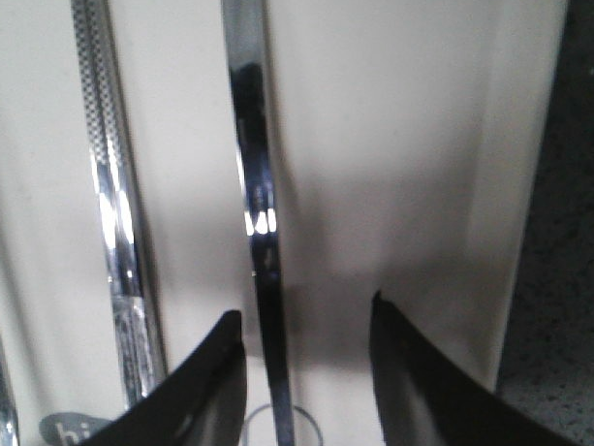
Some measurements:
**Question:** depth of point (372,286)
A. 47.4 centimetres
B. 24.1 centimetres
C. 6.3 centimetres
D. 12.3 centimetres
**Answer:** D

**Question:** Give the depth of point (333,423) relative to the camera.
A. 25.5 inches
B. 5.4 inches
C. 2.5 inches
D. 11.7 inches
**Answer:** B

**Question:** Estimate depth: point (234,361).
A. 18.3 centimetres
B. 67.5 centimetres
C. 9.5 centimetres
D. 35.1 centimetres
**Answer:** C

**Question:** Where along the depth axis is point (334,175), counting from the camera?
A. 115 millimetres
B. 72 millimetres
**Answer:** A

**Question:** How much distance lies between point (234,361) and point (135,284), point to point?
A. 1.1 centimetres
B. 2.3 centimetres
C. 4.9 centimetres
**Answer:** C

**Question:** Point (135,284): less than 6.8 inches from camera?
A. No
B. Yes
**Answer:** B

